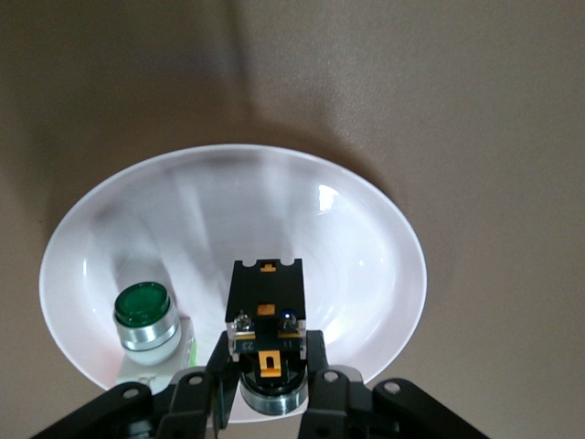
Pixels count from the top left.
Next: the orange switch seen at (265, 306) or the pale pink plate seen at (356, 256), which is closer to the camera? orange switch
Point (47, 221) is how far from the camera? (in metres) 0.153
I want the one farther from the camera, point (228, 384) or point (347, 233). point (347, 233)
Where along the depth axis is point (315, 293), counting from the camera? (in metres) 0.187
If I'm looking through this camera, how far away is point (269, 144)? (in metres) 0.146
